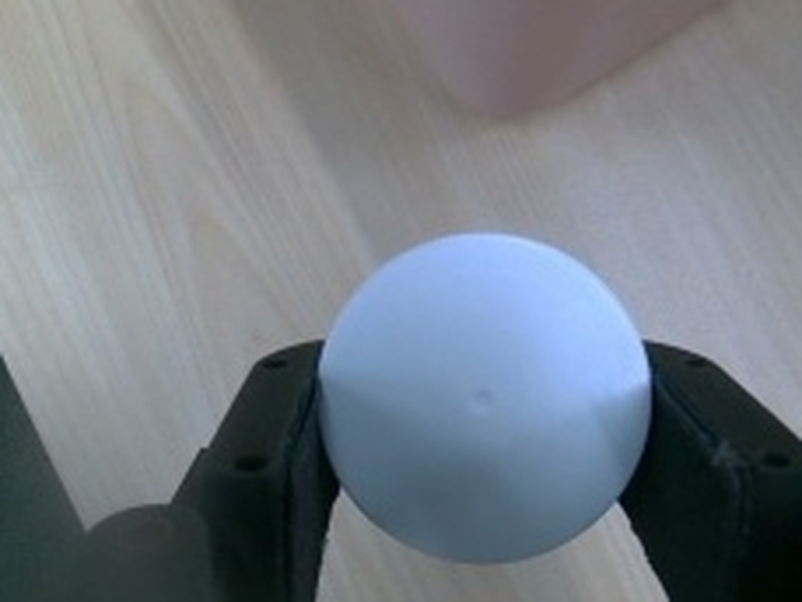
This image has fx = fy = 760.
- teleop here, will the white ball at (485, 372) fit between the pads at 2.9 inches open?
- Yes.
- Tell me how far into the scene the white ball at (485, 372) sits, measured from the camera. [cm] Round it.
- Approx. 9 centimeters.
